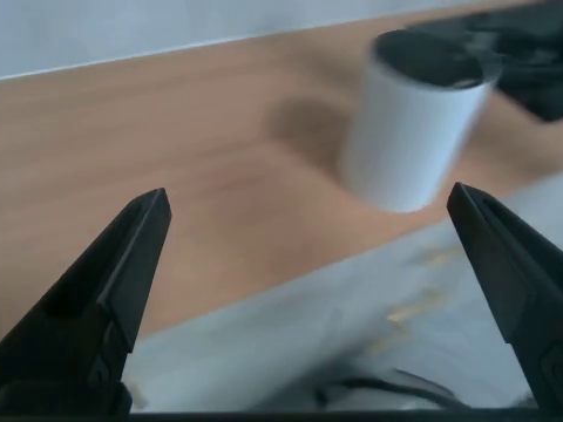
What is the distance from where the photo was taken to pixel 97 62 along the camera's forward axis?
76.0cm

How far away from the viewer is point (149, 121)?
0.649 meters

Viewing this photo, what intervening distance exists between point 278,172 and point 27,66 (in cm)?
54.7

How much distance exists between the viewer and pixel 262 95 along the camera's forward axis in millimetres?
729

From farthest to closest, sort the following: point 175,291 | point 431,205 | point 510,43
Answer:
1. point 510,43
2. point 431,205
3. point 175,291

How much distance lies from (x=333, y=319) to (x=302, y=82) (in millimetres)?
471

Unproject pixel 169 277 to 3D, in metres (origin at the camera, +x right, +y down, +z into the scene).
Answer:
(-0.134, 0.080, 0.458)

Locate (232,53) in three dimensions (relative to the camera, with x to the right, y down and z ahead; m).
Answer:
(-0.104, -0.339, 0.820)

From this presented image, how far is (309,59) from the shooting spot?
827 millimetres

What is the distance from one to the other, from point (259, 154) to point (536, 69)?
728mm

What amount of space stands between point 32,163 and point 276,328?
47.2 centimetres

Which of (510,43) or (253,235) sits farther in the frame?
(510,43)

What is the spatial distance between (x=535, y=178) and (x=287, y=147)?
0.433 meters

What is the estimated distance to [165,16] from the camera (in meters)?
0.775

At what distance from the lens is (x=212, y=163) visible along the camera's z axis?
0.594m

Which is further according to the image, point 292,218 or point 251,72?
point 251,72

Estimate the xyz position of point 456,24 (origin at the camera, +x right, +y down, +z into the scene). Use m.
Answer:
(0.465, -0.496, 1.000)

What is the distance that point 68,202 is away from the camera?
522 millimetres

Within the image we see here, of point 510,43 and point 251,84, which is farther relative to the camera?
point 510,43

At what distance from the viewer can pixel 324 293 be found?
24.86 inches

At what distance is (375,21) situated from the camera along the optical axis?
0.984 metres

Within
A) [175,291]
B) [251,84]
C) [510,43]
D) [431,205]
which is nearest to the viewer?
[175,291]

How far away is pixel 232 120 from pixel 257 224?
23.5 cm
